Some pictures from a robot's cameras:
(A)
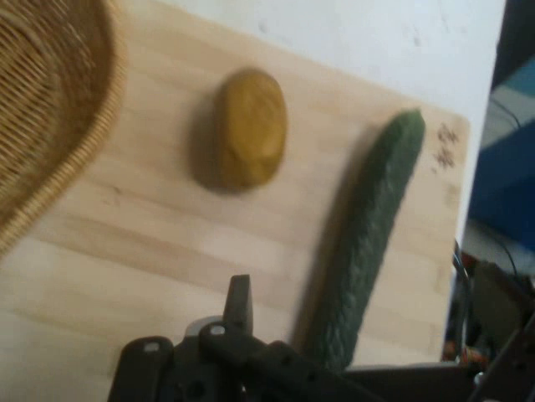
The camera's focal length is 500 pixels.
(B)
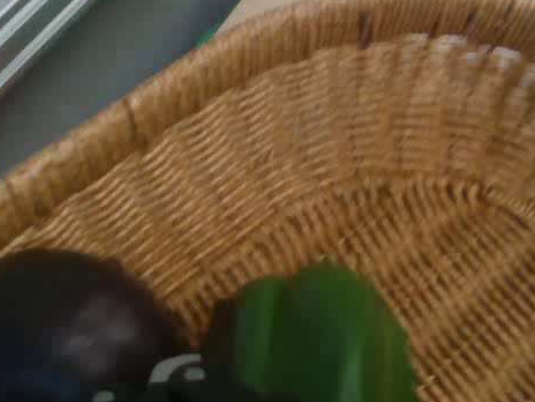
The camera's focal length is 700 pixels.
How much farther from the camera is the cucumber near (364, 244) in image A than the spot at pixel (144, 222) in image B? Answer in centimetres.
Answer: 10.5 centimetres
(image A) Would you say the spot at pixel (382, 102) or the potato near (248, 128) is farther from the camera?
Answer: the spot at pixel (382, 102)
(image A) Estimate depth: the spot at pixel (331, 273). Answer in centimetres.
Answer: 35.4 centimetres
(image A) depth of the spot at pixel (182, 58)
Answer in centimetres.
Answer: 38.9 centimetres
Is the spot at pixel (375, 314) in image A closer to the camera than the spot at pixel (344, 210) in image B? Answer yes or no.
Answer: no
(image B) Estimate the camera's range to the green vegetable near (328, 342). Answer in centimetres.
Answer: 20.7 centimetres
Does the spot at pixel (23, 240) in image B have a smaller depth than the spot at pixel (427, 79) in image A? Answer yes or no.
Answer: yes
